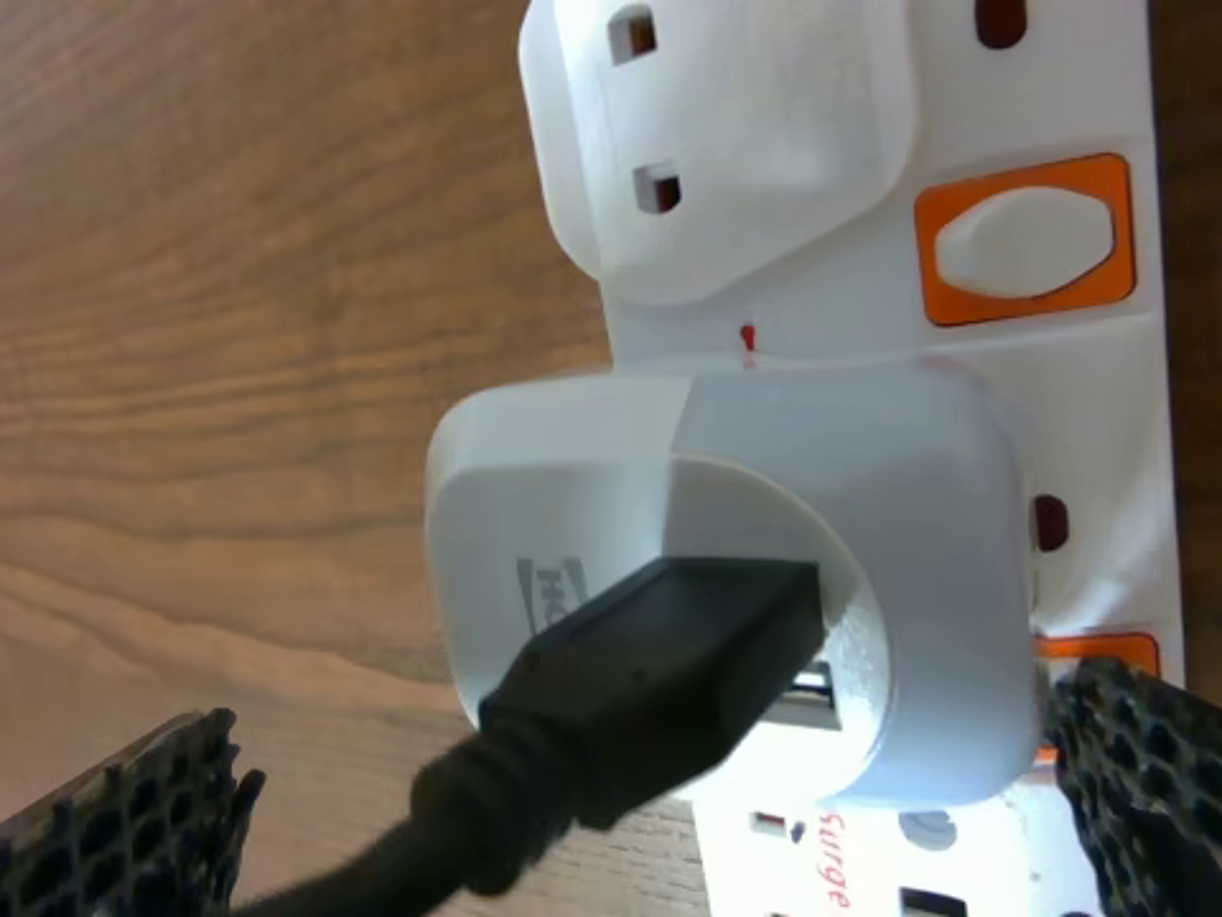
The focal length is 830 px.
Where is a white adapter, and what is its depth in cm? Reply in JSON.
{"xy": [851, 192], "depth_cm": 8.9}
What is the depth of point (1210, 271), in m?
0.098
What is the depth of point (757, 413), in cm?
7.7
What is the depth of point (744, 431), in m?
0.076
